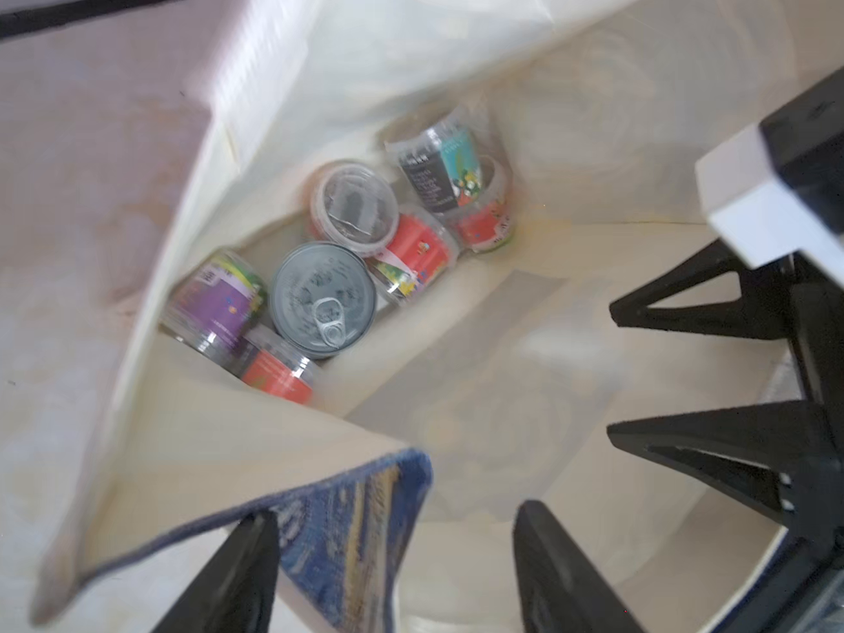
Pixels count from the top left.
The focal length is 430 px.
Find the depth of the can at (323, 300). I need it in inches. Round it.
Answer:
Estimated at 12 inches.
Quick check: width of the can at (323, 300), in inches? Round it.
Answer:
That'd be about 3 inches.
